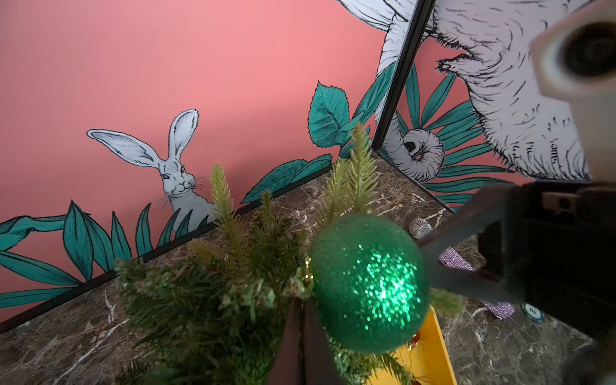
### Quick one: depth of the point at (159, 115)?
15.4 in

### Checking: how far is the point at (434, 61) from my camera right now?
22.9 in

### Taking 40 in as the threshold, is the point at (310, 81) beyond it from the camera? Yes or no?
no

